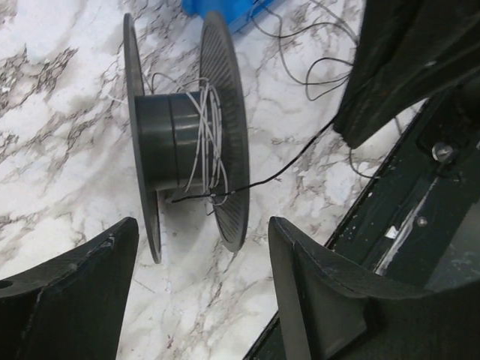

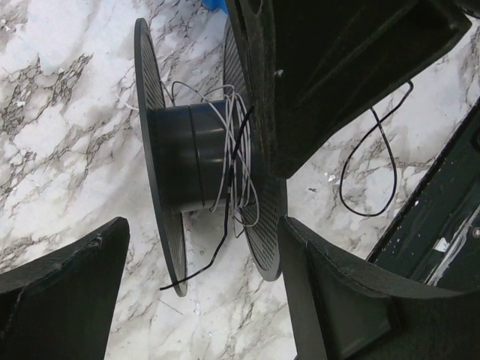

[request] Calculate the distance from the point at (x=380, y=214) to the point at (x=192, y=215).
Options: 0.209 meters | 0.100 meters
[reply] 0.209 meters
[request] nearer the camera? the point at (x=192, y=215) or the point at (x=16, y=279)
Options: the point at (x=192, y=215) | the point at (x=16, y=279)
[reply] the point at (x=16, y=279)
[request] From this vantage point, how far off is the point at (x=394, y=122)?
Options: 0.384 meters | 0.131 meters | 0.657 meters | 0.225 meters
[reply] 0.384 meters
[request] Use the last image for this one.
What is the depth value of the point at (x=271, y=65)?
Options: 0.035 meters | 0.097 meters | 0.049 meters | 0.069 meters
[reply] 0.097 meters
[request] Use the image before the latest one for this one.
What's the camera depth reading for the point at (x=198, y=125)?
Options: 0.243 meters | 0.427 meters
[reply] 0.243 meters
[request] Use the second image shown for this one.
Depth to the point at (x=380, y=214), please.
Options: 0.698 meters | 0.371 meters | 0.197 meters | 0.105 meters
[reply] 0.371 meters
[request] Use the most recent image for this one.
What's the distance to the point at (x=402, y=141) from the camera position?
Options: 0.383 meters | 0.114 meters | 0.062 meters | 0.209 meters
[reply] 0.383 meters
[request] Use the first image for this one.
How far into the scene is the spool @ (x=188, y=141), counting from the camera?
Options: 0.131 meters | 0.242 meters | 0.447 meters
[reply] 0.242 meters
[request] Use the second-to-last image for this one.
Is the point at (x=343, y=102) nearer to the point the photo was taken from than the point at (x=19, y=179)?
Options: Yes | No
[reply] Yes
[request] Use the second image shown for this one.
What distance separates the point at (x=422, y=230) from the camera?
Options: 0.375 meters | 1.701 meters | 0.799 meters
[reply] 0.375 meters
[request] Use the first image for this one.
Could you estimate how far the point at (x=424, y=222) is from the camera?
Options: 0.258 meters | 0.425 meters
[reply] 0.425 meters
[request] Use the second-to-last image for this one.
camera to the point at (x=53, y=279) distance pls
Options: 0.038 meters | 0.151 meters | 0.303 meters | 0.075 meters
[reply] 0.075 meters
